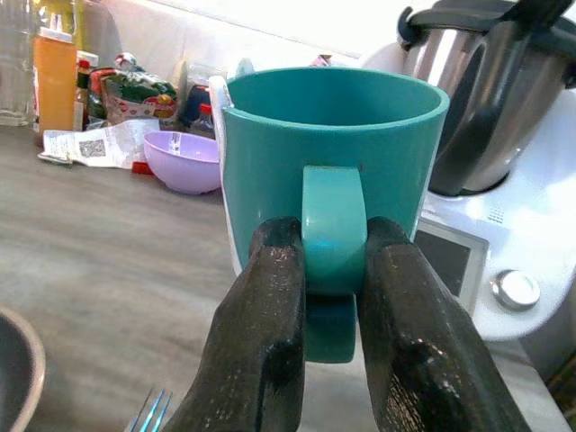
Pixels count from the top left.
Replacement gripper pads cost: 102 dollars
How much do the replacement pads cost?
102 dollars

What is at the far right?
It is a white kitchen appliance with a metal jug, a dark screen and a silver knob.

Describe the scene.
A gripper with two dark fingers holds a teal mug by its handle above a grey, wood-look countertop. Behind it are a small purple bowl, some bottles and packets, and a white kitchen appliance with a metal jug. A fork and the edge of a dark round dish are visible at the lower left.

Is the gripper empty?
No, it's holding something.

If I'm looking through this camera, how far away is the teal mug seen at (334,153)?
Its depth is about 3.8 inches.

